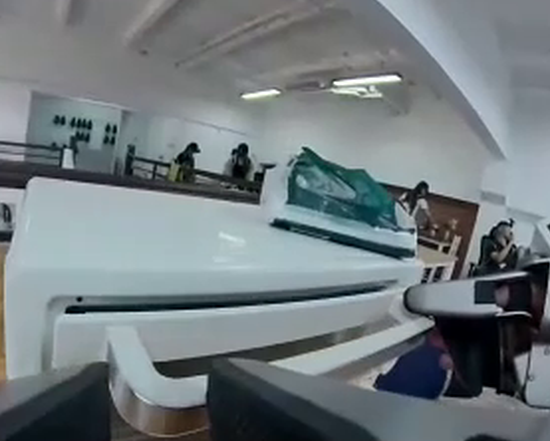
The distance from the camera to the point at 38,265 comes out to 0.100 m.
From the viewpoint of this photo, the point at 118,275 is 0.124 m away.
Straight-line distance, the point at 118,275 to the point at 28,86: 5.645 m.
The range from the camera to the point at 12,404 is 0.051 m.
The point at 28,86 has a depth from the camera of 3.551 m.
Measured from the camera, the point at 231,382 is 0.097 m away.
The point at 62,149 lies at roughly 4.320 m from the camera.
